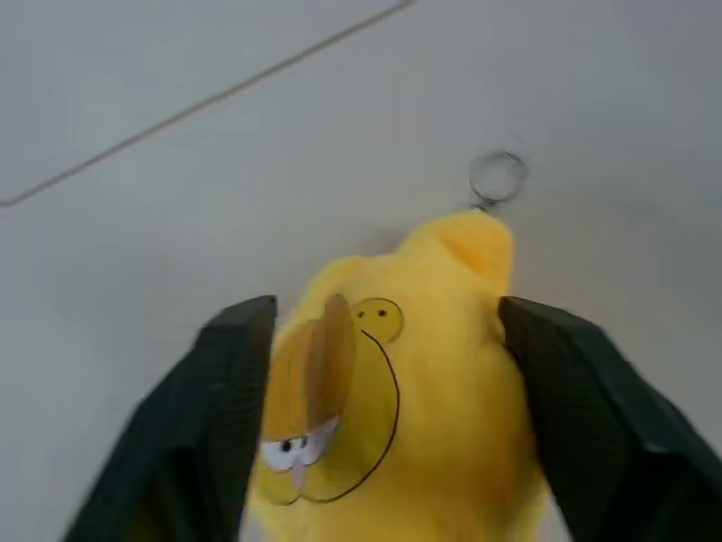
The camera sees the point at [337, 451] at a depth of 9 cm.
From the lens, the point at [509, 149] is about 16 cm away.
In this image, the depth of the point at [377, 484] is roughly 9 cm.
